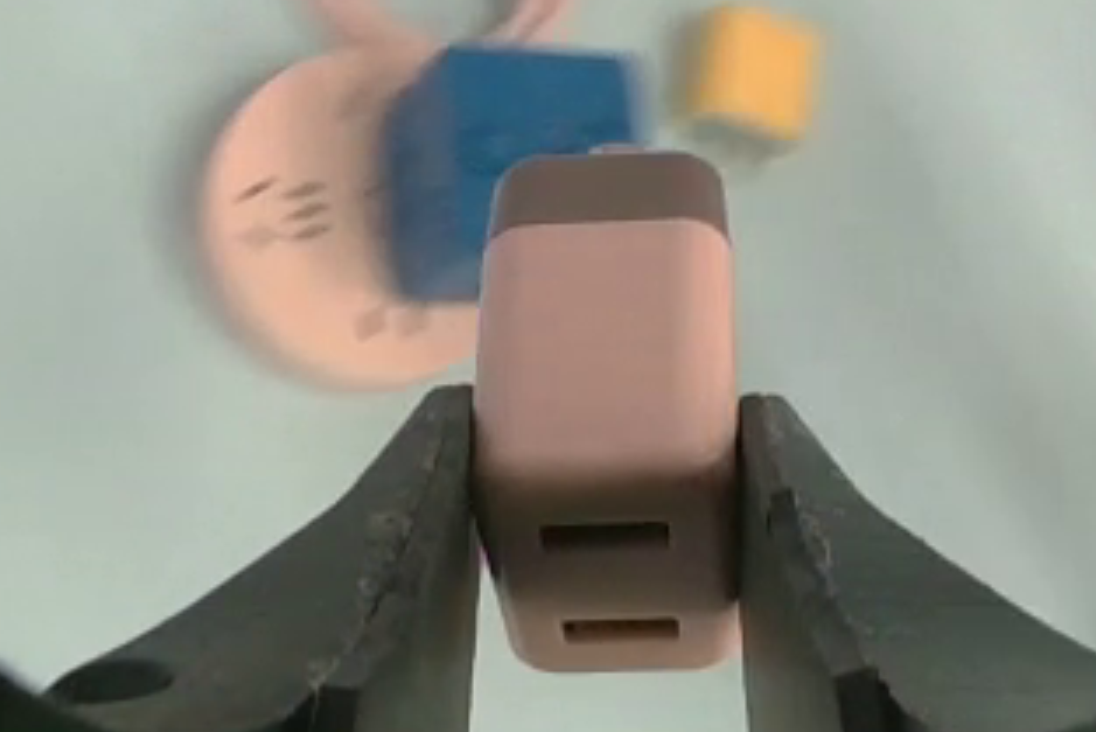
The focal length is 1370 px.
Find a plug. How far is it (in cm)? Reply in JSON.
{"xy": [614, 362], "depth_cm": 13.2}
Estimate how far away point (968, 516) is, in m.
0.518
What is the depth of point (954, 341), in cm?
53.1
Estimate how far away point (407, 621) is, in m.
0.087
